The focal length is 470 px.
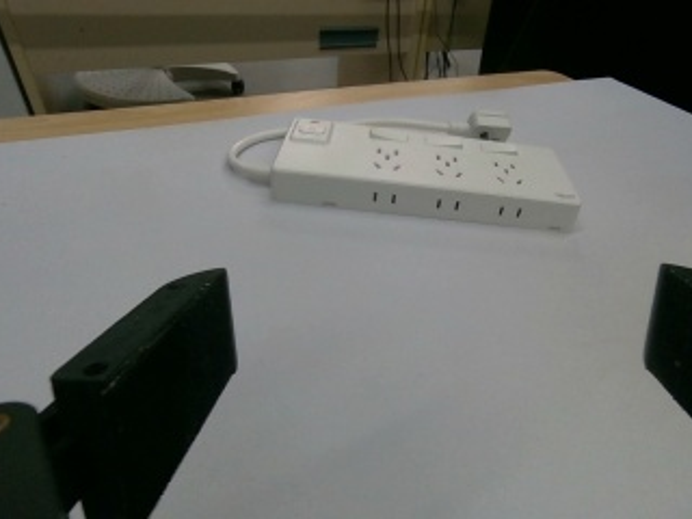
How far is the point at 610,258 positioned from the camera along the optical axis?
0.302 metres

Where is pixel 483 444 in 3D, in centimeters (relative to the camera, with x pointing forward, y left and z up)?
(19.5, -5.9, -7.9)

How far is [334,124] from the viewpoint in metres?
0.371

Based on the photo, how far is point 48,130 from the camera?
42.7 centimetres

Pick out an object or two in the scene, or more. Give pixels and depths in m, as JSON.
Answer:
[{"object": "white power strip", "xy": [429, 171], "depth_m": 0.325}, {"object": "plug", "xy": [491, 122], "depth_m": 0.386}]

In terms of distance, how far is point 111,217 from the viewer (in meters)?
0.303

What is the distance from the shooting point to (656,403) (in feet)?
0.700

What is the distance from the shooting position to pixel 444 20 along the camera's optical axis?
163.5 centimetres

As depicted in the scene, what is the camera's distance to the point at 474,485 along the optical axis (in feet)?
0.592

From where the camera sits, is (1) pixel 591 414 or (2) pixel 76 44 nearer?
(1) pixel 591 414

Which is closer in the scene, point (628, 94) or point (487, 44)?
point (628, 94)

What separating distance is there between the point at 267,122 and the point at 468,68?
165.5 cm

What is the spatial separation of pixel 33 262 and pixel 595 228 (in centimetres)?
35.8

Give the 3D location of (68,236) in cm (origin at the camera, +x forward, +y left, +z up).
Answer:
(28.5, 16.0, 1.3)

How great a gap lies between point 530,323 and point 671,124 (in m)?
0.423

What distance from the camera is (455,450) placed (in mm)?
192

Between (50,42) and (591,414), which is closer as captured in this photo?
(591,414)

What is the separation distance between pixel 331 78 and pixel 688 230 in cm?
220.9
